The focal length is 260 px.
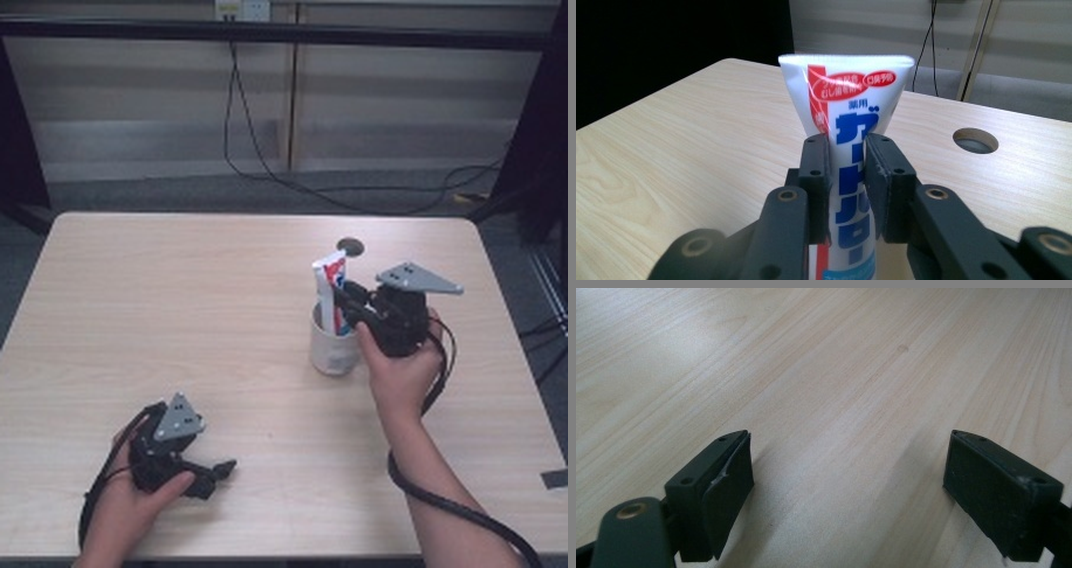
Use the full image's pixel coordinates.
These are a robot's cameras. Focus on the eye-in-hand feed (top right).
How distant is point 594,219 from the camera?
10.55 inches

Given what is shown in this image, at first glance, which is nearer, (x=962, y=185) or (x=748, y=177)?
(x=962, y=185)

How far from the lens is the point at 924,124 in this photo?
0.343 metres

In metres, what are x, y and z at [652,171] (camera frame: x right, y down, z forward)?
(-0.215, 0.041, 0.318)

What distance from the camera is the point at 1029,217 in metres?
0.227

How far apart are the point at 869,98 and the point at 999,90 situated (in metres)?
1.523

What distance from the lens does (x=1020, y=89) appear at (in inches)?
49.81

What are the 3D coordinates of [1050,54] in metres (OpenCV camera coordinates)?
(1.006, -0.380, 1.121)

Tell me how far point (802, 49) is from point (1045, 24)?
122.6 centimetres

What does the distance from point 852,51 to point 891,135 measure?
1286 millimetres

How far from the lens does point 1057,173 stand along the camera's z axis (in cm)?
26.2

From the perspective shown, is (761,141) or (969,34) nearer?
(761,141)

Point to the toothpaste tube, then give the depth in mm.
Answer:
(851,105), 103 mm

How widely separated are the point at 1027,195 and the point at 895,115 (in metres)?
0.177

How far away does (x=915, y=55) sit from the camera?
4.449 feet

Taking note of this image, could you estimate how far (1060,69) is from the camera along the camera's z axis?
114.3 centimetres

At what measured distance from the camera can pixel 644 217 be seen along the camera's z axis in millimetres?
264

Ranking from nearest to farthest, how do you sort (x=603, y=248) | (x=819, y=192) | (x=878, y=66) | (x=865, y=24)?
1. (x=819, y=192)
2. (x=878, y=66)
3. (x=603, y=248)
4. (x=865, y=24)
